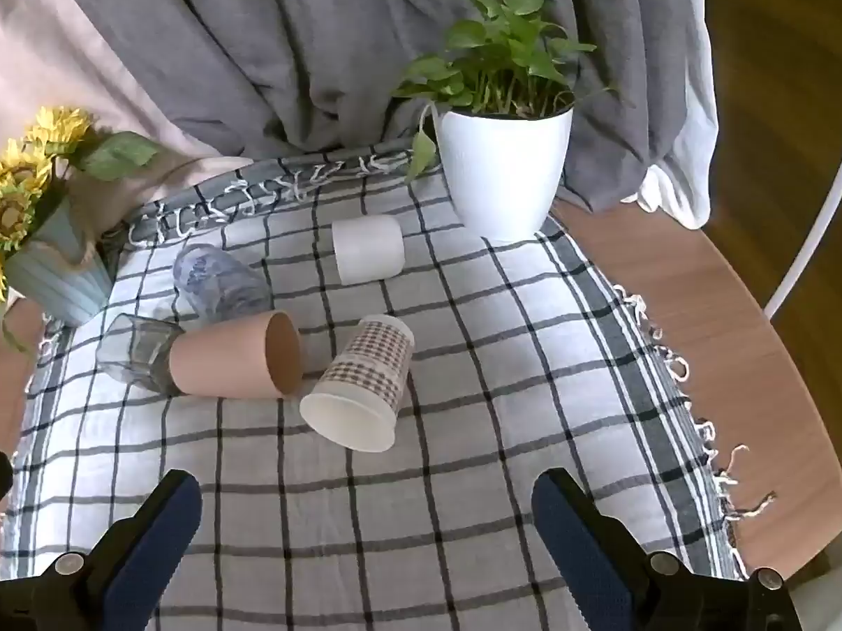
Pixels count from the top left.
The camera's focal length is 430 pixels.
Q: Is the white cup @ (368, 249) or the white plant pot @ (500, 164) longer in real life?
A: the white plant pot
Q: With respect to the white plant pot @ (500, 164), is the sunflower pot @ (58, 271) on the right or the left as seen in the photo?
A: left
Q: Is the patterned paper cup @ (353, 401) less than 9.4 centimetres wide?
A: yes
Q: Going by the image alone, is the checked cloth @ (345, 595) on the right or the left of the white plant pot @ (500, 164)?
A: left
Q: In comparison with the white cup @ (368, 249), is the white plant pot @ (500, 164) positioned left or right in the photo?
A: right
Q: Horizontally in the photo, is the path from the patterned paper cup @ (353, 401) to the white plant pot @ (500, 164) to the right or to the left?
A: right
